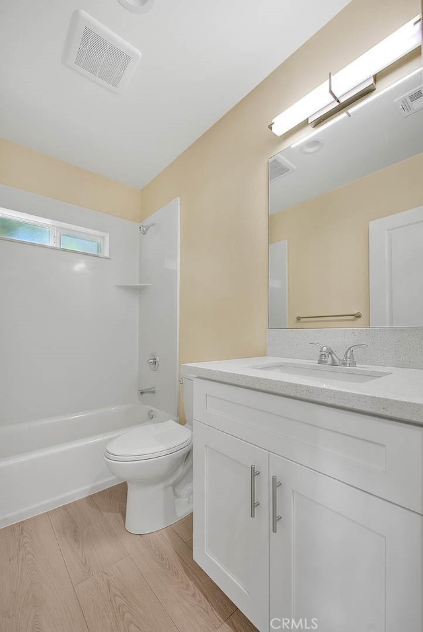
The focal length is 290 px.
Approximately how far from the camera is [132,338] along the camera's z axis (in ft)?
9.29

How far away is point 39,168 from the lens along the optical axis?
7.61 ft

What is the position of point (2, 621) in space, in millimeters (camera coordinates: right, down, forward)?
(-763, 1117, 1041)

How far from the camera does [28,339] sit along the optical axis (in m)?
2.21

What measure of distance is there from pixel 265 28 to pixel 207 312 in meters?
1.54

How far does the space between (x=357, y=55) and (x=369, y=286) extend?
1.04 m

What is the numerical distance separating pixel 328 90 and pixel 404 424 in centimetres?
145

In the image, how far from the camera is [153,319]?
8.63 ft

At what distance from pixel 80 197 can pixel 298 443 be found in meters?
2.64

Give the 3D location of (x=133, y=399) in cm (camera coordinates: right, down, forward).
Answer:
(-76, 81, 279)

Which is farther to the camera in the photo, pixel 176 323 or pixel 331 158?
pixel 176 323

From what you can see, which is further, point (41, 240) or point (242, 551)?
point (41, 240)

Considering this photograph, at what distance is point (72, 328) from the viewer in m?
2.43

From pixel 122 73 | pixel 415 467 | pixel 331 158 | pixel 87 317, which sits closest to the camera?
pixel 415 467

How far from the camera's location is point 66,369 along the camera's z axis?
2381 mm

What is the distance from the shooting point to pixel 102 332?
8.61ft

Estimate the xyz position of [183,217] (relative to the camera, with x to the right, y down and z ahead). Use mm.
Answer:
(-225, -788, 2283)

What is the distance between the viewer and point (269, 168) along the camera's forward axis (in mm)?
1601

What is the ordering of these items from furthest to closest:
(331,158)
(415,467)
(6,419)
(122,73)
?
(6,419)
(122,73)
(331,158)
(415,467)

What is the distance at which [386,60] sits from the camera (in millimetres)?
1137

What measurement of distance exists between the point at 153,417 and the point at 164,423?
27.3 inches

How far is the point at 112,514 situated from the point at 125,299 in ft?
5.77
